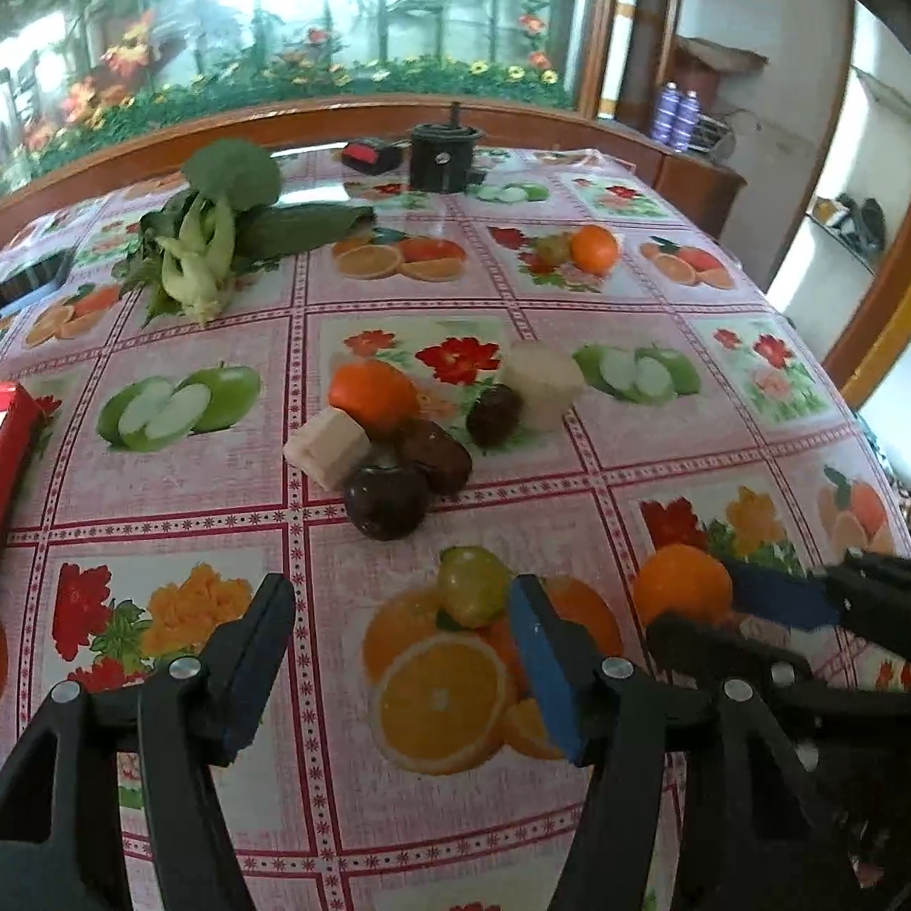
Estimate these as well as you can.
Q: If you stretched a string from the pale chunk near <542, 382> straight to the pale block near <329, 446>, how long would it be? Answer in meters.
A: around 0.084 m
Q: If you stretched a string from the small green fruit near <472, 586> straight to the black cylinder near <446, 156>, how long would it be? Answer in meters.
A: around 0.355 m
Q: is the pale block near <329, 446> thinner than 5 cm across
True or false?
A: true
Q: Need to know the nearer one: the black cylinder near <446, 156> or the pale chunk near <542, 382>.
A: the pale chunk
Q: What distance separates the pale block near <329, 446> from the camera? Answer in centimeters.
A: around 14.7 cm
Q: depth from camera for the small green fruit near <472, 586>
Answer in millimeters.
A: around 134 mm
